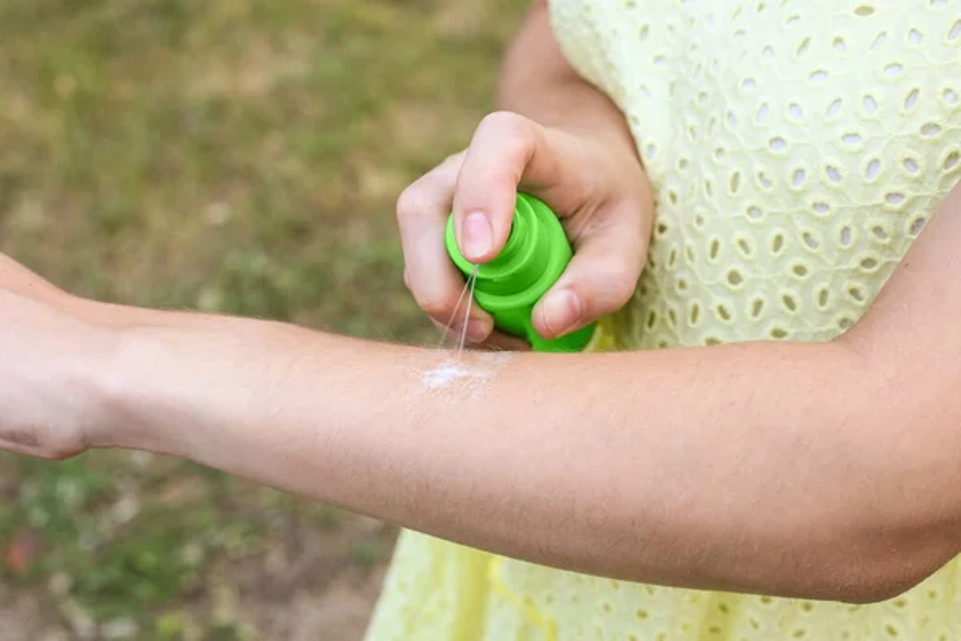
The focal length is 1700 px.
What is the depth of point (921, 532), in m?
0.474
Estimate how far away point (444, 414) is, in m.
0.486
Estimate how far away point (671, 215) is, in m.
0.562
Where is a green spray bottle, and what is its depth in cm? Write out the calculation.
Pixel: (522, 274)
Endpoints: (518, 194), (538, 350)
Apparent size = √((538 − 518)² + (350 − 194)²) = 157 px
Real size ≈ 4.9 cm
Depth = focal length × real size ÷ apparent size = 1700 × 4.9 ÷ 157 = 53.1 cm
